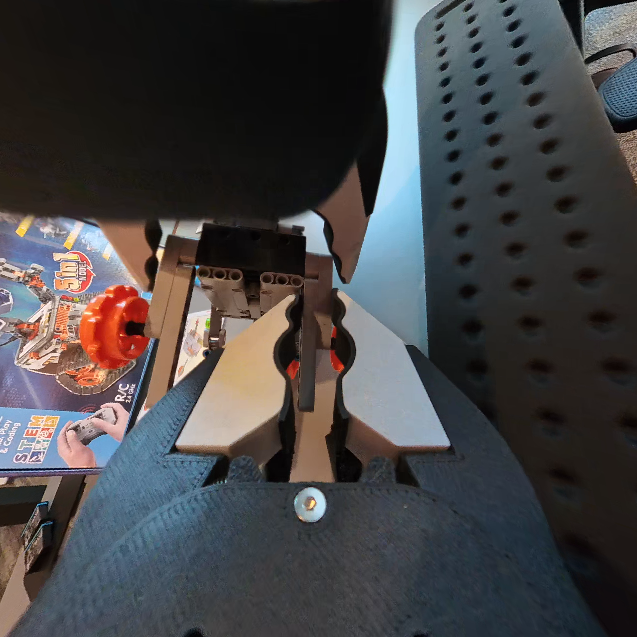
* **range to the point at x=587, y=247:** 12.7 centimetres
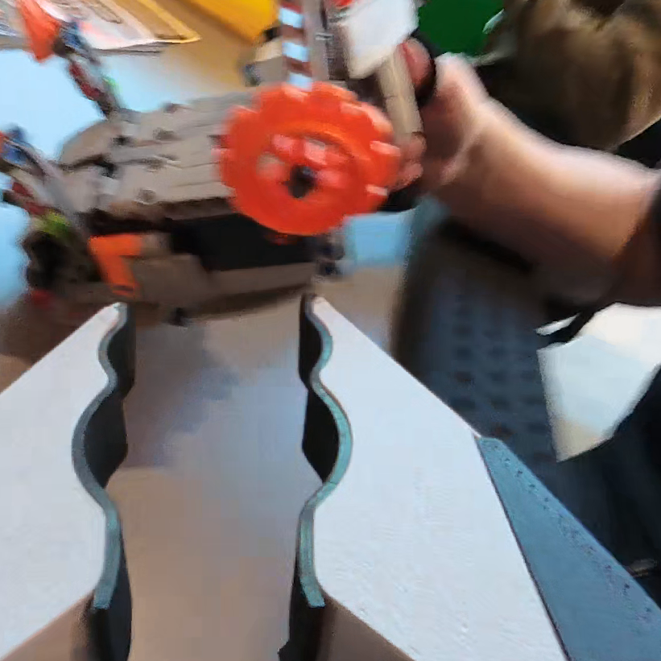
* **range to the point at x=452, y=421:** 10.1 centimetres
